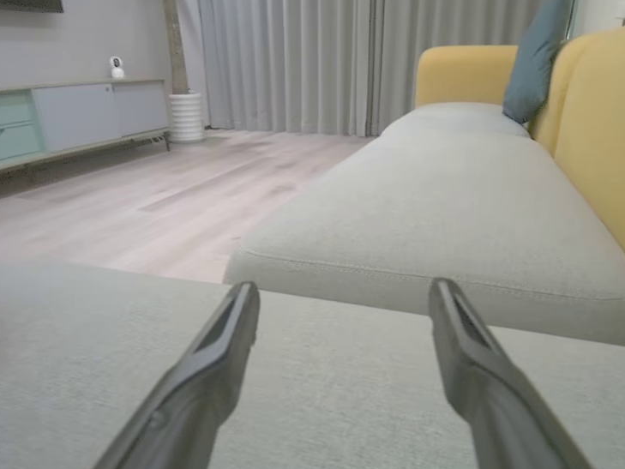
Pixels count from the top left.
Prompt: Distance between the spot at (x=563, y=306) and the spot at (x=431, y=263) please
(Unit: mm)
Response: 153 millimeters

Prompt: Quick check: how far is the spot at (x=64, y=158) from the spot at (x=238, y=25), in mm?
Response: 1871 millimeters

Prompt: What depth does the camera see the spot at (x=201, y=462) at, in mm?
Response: 72 millimeters

